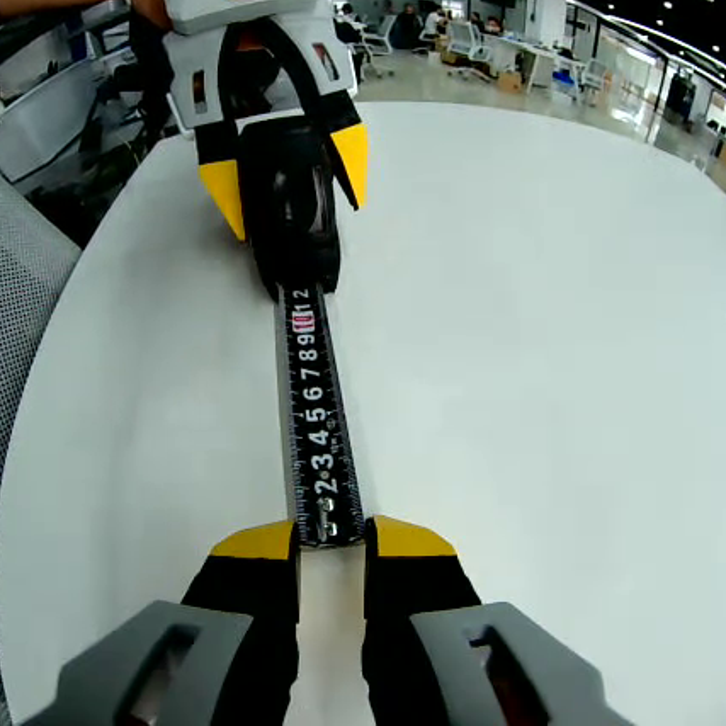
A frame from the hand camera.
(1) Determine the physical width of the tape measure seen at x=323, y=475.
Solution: Approx. 2.3 centimetres
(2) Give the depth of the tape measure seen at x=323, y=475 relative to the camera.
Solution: Approx. 12.5 centimetres
